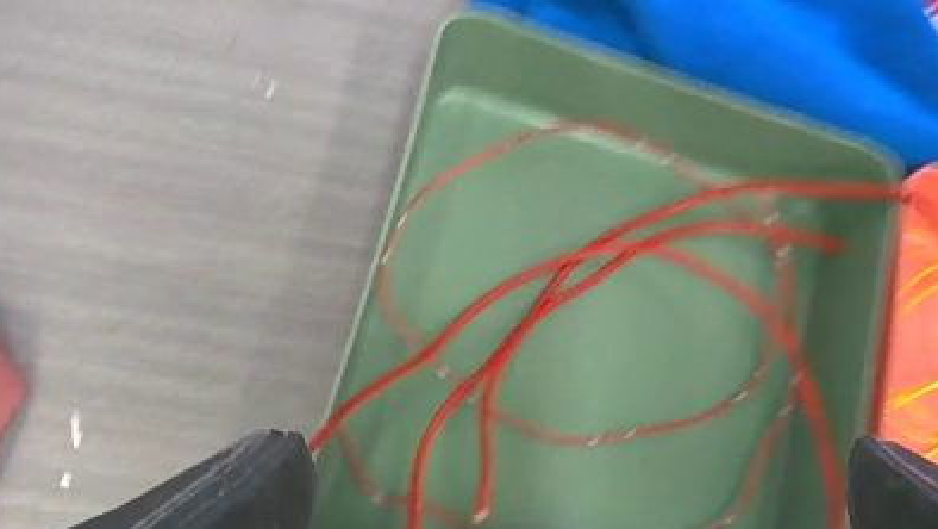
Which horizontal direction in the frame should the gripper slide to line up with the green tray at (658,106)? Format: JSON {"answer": "right"}
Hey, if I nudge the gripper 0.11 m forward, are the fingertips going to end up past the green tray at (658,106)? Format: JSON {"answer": false}
